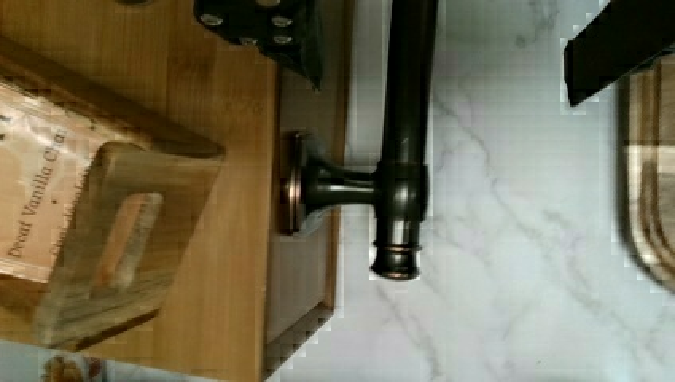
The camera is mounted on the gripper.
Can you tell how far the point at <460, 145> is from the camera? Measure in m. 0.304
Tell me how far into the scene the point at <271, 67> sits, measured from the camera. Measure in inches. 7.7
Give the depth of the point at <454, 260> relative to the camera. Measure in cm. 30.6
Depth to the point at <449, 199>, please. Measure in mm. 306
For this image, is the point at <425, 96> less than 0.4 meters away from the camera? yes
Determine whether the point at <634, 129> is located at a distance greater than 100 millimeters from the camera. yes
